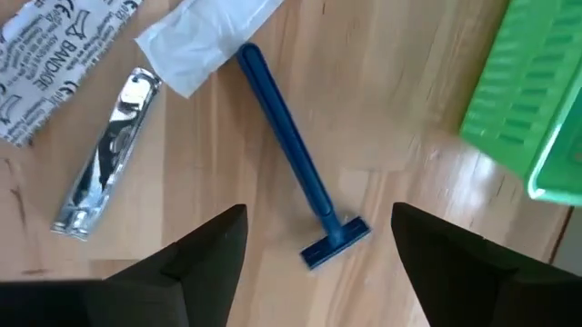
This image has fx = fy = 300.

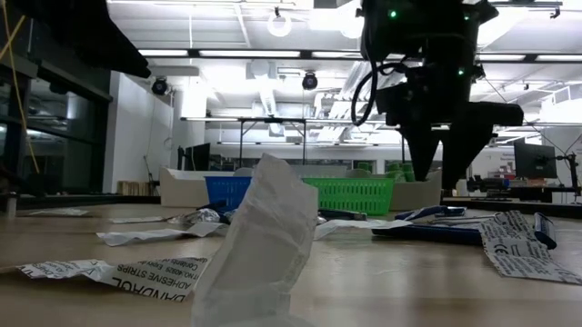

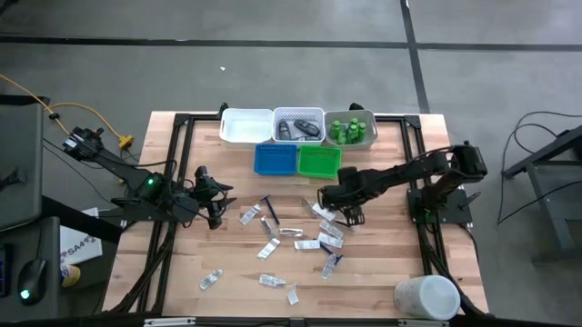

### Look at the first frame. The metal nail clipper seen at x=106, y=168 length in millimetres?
Approximately 79 millimeters

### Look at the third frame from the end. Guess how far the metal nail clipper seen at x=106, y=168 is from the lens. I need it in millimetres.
Approximately 125 millimeters

